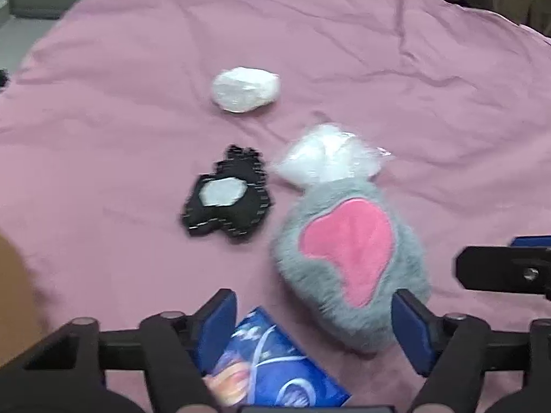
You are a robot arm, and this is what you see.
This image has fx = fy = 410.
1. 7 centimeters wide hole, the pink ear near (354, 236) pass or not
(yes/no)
Yes.
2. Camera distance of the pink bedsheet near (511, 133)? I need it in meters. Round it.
Depth: 0.36 meters.
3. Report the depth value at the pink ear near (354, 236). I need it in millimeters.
Approximately 196 millimeters.
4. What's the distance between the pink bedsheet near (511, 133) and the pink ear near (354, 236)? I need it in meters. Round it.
It's about 0.25 meters.
